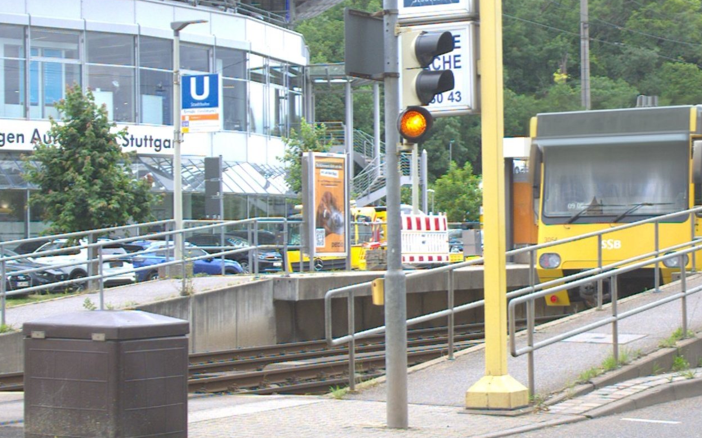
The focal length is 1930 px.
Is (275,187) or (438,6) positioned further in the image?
(275,187)

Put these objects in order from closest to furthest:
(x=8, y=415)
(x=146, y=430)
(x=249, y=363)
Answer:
1. (x=146, y=430)
2. (x=8, y=415)
3. (x=249, y=363)

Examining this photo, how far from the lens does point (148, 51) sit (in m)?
77.1

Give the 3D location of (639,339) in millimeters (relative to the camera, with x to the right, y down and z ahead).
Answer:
(2997, 1236, 20061)

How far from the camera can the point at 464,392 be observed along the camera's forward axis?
1689 centimetres

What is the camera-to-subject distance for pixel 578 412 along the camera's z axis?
15.8m

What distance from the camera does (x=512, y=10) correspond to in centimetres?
1572

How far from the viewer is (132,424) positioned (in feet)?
38.5

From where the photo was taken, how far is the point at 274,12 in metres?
80.1

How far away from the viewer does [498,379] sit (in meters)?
15.6

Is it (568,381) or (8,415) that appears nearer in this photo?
(8,415)

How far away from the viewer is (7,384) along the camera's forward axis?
19516mm

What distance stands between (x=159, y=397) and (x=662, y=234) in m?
17.5

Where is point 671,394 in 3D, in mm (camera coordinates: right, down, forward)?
(2795, 1528, 16880)

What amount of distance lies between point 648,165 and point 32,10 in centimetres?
4030

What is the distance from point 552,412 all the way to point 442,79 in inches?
126

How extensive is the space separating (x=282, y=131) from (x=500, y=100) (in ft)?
203

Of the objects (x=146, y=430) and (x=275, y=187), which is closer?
(x=146, y=430)

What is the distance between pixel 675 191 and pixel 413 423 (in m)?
15.6

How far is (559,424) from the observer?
1486cm

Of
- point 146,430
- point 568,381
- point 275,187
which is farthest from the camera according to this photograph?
point 275,187

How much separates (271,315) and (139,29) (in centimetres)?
4112

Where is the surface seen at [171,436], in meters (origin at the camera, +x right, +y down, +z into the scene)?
(-1.11, 1.35, 11.99)
